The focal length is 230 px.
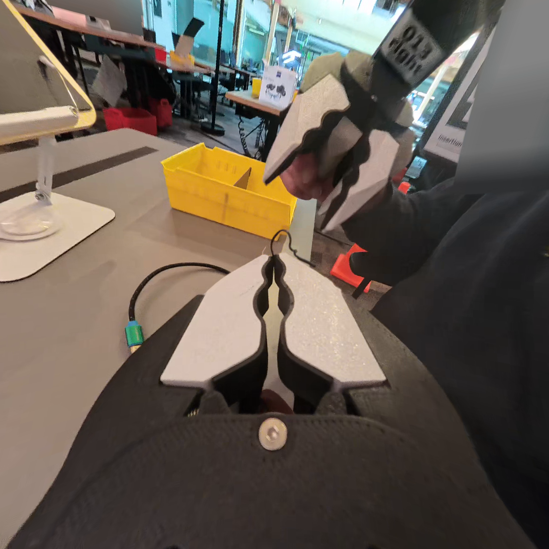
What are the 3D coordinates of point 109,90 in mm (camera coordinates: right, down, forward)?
(-2038, -2279, 2853)

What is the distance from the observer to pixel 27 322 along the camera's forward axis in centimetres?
28.4

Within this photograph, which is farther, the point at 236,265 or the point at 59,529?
the point at 236,265

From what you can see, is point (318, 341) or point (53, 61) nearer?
point (318, 341)

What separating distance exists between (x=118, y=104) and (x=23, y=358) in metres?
4.28

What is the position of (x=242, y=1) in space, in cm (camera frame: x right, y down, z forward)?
(-67.4, -577.0, 487.0)

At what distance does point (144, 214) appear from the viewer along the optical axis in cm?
50.1

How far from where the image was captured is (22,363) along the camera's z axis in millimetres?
253

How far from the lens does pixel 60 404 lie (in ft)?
0.77

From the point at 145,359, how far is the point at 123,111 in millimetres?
3369

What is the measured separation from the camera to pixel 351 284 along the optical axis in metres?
1.61

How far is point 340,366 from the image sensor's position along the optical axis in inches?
2.62

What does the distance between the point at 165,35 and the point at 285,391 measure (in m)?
6.89

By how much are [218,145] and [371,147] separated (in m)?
3.63

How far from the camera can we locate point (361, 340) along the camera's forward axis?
7.4 cm

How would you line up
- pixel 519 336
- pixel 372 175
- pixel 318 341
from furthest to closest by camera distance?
pixel 519 336
pixel 372 175
pixel 318 341

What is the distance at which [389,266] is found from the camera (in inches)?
15.68

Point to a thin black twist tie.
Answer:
(294, 250)

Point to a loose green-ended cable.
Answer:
(135, 334)
